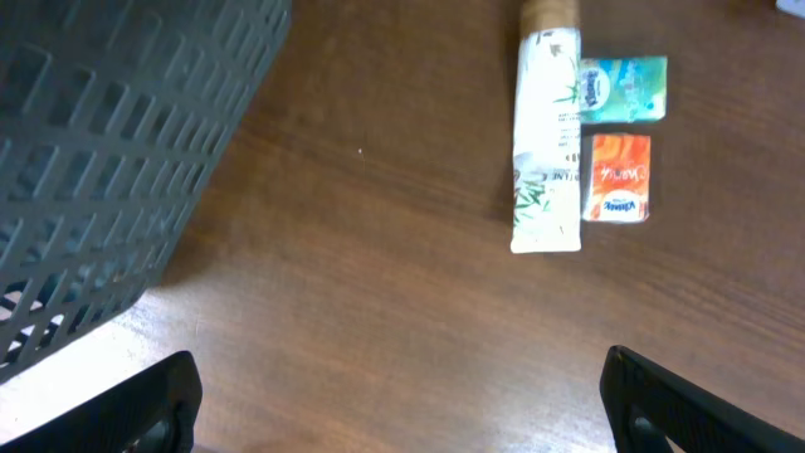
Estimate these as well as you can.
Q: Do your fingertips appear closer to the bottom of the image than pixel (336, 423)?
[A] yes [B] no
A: [B] no
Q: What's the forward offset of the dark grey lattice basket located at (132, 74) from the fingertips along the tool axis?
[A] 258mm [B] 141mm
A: [B] 141mm
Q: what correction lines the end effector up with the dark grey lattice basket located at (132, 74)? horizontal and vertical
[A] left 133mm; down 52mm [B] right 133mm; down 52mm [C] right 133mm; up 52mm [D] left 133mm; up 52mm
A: [D] left 133mm; up 52mm
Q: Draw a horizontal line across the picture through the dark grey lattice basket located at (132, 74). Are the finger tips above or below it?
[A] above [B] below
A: [B] below
